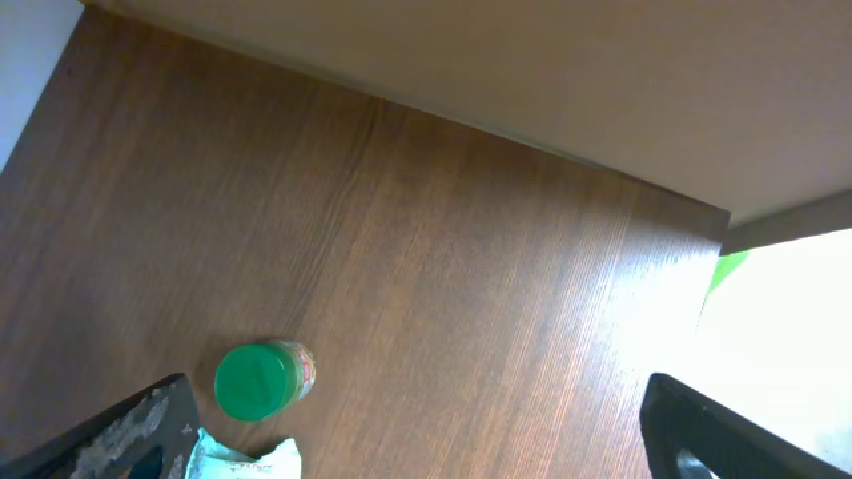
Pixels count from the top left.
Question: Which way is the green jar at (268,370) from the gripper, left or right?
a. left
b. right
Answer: a. left

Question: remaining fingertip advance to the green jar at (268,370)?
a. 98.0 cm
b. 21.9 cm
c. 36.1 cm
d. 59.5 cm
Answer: b. 21.9 cm

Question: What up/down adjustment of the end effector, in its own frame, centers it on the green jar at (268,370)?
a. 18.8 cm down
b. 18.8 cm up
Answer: a. 18.8 cm down

